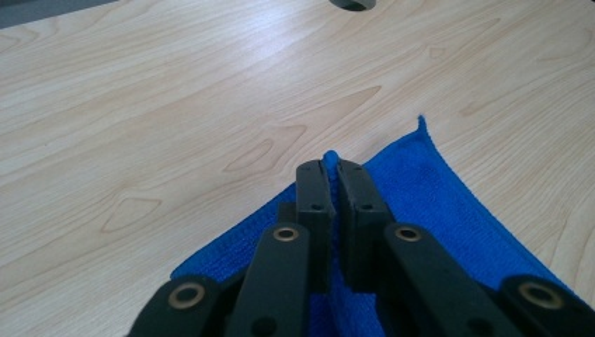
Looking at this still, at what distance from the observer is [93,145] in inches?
7.03

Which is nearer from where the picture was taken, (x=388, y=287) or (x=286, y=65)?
(x=388, y=287)

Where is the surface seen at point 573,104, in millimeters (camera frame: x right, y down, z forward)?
(223, -52, 245)

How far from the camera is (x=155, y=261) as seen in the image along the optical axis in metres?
0.149

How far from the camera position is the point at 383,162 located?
0.606ft

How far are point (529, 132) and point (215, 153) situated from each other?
0.738 ft

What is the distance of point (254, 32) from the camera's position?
247 mm

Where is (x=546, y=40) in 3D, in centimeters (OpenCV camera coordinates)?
(23.8, -12.3, 29.0)

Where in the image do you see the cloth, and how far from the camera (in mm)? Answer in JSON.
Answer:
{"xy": [421, 204], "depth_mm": 175}

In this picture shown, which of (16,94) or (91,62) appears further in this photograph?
(91,62)

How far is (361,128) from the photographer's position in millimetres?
207

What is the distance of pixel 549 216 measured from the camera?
0.188m

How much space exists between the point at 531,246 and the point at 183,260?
194 mm

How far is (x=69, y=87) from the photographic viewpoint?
0.198m

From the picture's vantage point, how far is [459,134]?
0.215m

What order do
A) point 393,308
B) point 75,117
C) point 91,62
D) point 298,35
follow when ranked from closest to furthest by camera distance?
1. point 393,308
2. point 75,117
3. point 91,62
4. point 298,35

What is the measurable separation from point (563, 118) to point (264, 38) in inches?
9.57

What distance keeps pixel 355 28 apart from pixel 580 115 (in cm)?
19.2
